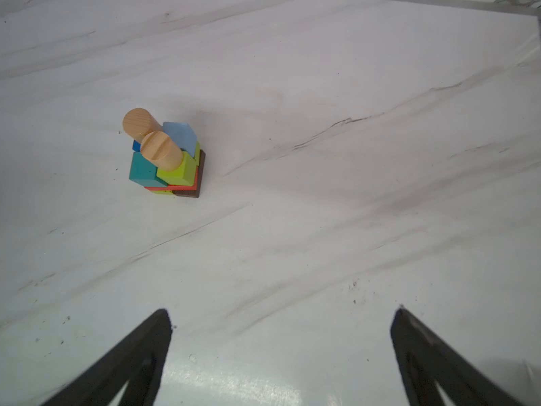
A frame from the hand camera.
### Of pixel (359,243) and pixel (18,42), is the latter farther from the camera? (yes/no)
Yes.

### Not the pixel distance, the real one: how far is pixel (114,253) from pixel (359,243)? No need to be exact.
The distance is about 0.31 metres.

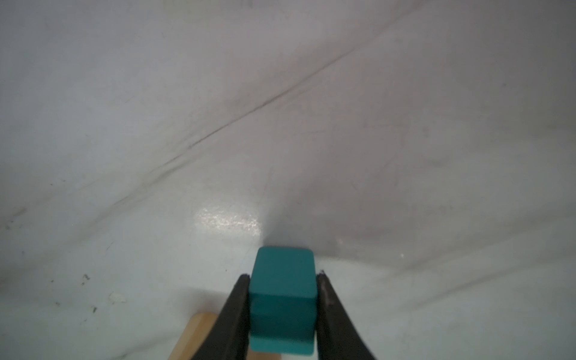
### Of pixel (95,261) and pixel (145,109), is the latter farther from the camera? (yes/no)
No.

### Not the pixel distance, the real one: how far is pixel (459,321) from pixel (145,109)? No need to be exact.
The distance is about 0.20 metres.

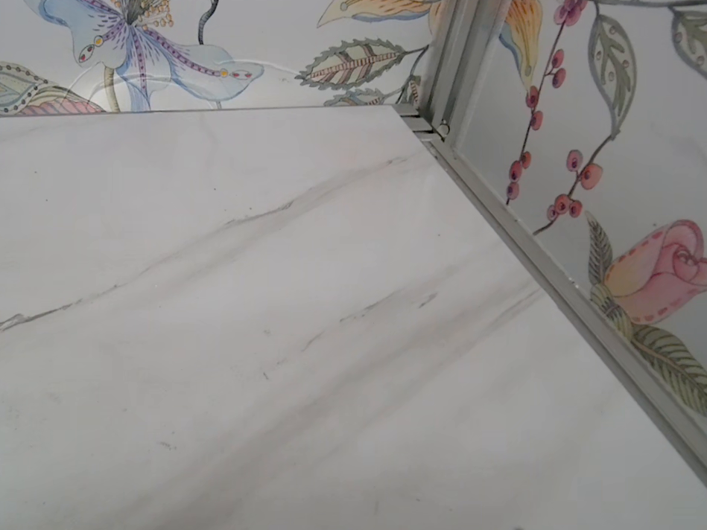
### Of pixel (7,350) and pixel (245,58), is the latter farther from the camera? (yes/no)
Yes.

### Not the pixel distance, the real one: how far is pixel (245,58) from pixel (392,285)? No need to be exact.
The distance is about 0.28 metres.

